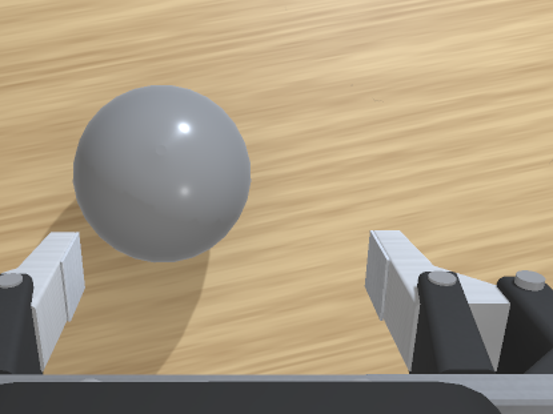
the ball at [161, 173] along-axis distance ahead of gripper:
2.5 inches
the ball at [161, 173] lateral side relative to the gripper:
left
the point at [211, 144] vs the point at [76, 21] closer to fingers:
the point at [211, 144]
